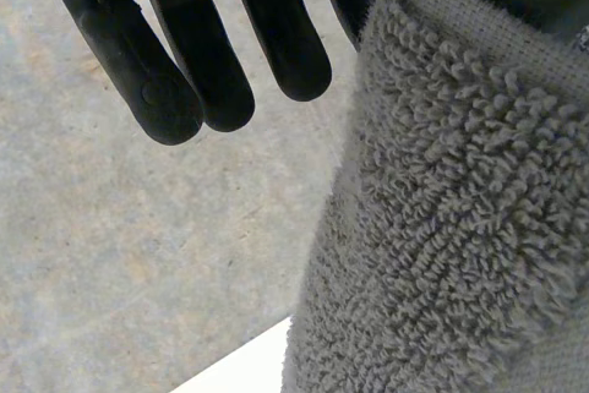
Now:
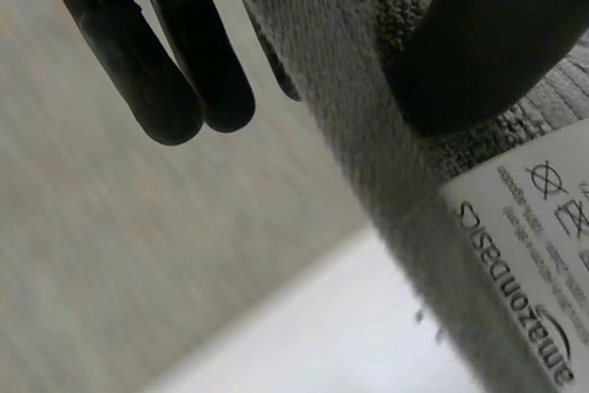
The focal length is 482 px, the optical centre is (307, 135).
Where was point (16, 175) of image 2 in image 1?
[33, 202]
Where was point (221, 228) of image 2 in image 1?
[211, 264]
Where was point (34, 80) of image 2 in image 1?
[59, 119]
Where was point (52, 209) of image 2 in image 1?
[61, 235]
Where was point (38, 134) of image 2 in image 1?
[57, 166]
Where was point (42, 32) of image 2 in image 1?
[69, 78]
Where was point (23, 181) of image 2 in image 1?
[39, 208]
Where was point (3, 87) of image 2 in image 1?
[31, 124]
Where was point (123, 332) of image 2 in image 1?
[113, 354]
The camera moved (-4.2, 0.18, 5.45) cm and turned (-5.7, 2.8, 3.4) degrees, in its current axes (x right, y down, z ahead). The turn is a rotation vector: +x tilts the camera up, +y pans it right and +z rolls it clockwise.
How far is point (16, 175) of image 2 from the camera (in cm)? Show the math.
In image 1: (33, 202)
Lens distortion: small
With the camera's turn undone = (33, 202) rotated by (5.7, -2.8, -3.4) degrees = (7, 172)
Disparity in x = 7 − 16 = -9 px, too small to triangulate
Depth by eye ≈ 50.4 cm
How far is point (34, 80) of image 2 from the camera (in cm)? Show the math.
In image 1: (59, 119)
Lens distortion: small
With the camera's turn undone = (59, 119) rotated by (5.7, -2.8, -3.4) degrees = (25, 86)
Disparity in x = 25 − 34 = -9 px, too small to triangulate
Depth by eye ≈ 51.4 cm
